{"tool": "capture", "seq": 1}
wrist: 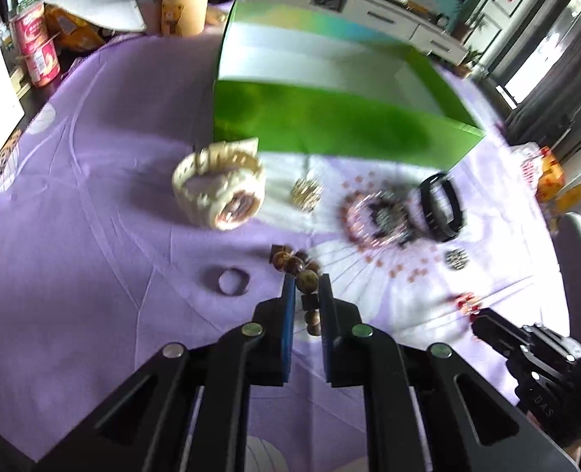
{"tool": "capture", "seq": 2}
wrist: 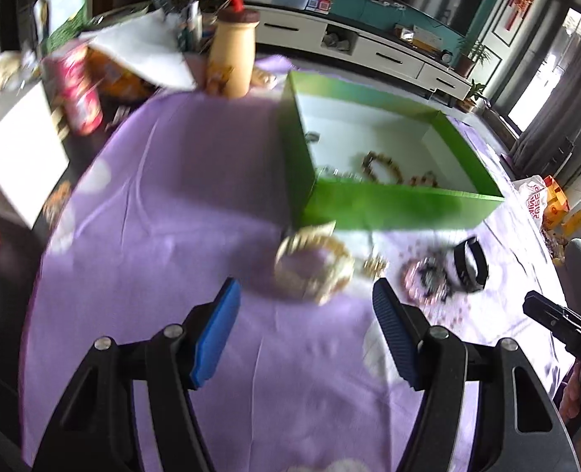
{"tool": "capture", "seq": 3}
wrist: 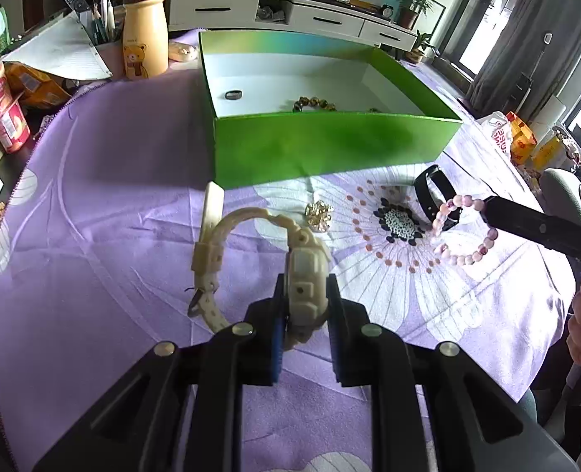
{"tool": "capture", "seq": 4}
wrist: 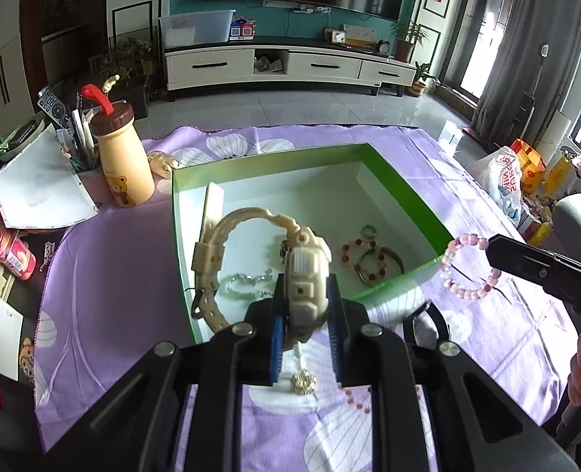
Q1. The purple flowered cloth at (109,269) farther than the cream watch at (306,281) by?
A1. ~0.165 metres.

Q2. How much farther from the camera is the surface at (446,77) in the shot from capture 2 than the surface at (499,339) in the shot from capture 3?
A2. 1.374 metres.

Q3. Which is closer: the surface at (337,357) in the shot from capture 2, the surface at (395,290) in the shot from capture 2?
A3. The surface at (337,357) in the shot from capture 2.

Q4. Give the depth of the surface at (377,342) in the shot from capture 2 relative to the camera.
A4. ~0.200 metres.

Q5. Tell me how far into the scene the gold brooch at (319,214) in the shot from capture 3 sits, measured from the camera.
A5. ~0.200 metres.

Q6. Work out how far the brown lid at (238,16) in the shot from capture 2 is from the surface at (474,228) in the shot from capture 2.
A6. ~0.445 metres.

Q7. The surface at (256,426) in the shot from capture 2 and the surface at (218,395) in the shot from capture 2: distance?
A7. ~0.036 metres.

